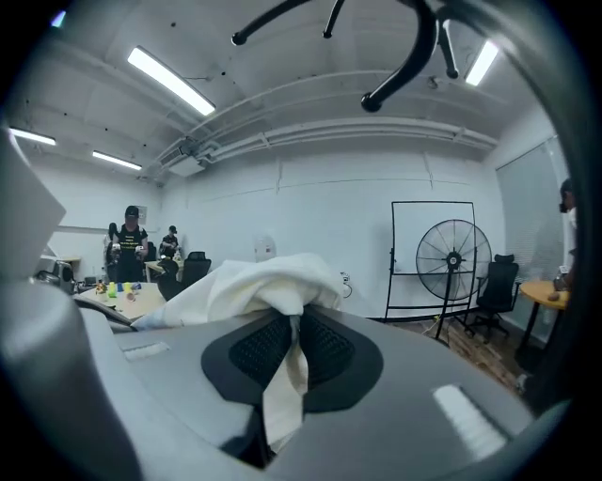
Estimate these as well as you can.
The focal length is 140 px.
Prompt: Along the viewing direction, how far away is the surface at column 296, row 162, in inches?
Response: About 86.9 inches.

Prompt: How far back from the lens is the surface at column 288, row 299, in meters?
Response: About 0.084 meters.

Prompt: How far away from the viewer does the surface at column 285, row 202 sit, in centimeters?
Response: About 222.7 centimeters.

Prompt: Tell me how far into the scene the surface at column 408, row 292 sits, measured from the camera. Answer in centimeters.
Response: About 160.7 centimeters.

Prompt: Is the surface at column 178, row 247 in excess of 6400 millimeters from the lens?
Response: No.

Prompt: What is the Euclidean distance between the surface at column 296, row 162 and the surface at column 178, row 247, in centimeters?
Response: About 335.0 centimeters.

